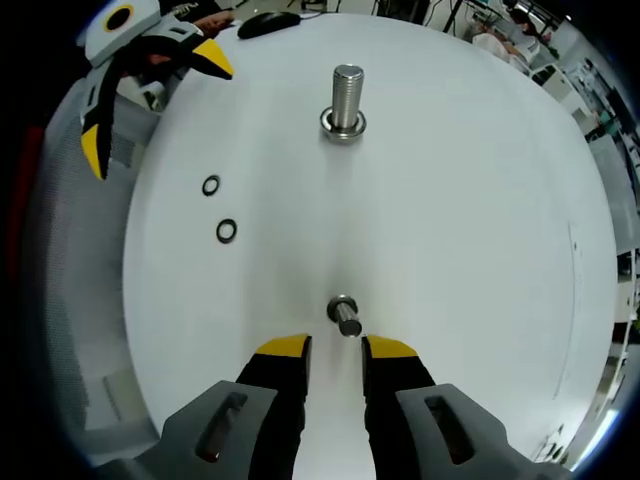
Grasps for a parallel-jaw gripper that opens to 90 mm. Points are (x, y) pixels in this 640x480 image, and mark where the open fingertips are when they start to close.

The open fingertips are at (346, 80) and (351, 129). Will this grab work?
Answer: Yes

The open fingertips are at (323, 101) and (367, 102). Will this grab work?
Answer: Yes

